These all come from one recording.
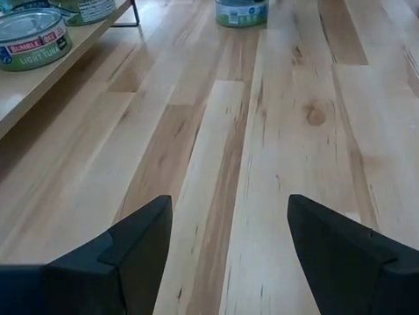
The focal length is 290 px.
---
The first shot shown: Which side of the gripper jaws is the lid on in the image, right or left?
left

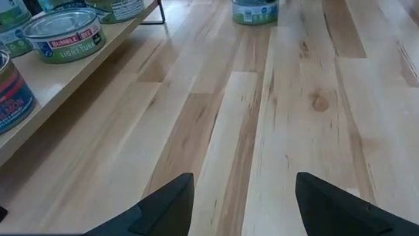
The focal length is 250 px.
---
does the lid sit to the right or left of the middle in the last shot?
left

